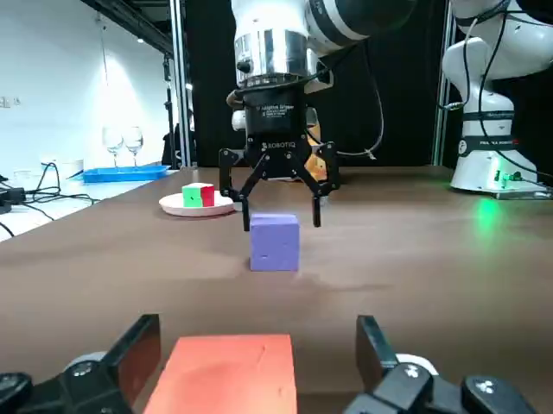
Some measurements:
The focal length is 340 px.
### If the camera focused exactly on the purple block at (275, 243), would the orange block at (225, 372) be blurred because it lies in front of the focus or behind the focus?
In front of the focus.

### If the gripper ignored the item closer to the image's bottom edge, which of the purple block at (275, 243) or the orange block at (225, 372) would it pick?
The purple block.

